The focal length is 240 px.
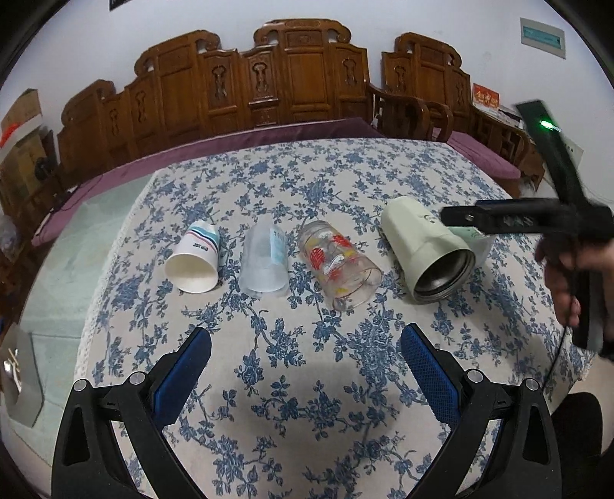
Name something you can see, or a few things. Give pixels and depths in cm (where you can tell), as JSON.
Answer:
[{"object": "clear plastic cup", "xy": [265, 261]}, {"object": "cream steel-lined mug", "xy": [426, 250], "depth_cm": 22.9}, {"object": "floral tablecloth", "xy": [307, 384], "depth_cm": 21.5}, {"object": "paper cup", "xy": [196, 259], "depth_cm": 25.9}, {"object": "green mat", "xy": [69, 276]}, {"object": "printed glass", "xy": [340, 265]}]

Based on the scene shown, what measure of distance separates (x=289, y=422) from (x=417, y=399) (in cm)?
13.1

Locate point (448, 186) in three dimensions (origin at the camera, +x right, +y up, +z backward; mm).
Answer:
(331, 173, -460)

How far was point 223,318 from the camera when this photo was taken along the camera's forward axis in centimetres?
26.6

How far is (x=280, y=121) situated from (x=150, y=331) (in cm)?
119.8

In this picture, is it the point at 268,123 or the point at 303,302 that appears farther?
the point at 268,123

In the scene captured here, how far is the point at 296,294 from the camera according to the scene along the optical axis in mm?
287

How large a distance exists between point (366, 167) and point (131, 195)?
62.3 cm

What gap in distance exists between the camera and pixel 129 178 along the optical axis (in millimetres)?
841

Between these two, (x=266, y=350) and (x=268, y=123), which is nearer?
(x=266, y=350)

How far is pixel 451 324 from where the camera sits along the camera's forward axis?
24.7cm

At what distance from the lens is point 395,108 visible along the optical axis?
81.7 centimetres

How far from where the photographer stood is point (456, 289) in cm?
26.5

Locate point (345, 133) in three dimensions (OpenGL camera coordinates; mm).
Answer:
(180, 589, -970)

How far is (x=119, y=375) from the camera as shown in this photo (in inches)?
7.98

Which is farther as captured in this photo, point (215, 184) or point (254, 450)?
point (215, 184)

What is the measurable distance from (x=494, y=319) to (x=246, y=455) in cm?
34.4

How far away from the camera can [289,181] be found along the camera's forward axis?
18.24 inches
